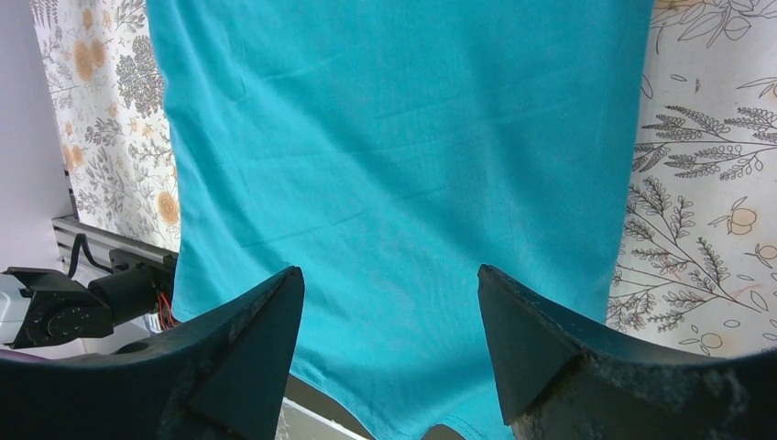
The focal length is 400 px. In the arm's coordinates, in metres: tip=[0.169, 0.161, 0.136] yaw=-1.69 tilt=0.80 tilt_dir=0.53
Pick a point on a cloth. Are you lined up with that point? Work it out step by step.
Cloth: at (403, 133)
Going straight down, the gripper lands at: (498, 207)
Error right in the image ≈ -0.071 m
Error up in the image ≈ 0.046 m
Image right, in the arm's axes = (cos(yaw), sin(yaw)) = (cos(-1.69), sin(-1.69)) = (-0.119, -0.993)
Image up, in the arm's axes = (-sin(yaw), cos(yaw)) = (0.993, -0.119)
Move = error right × image right + error up × image up = -0.071 × (-0.119, -0.993) + 0.046 × (0.993, -0.119) = (0.054, 0.065) m
Target = tip + move = (0.169, 0.161) + (0.054, 0.065) = (0.223, 0.226) m
Distance to move = √(0.054² + 0.065²) = 0.085 m
Lined up (within 0.02 m)? 0.085 ≥ 0.02, so no
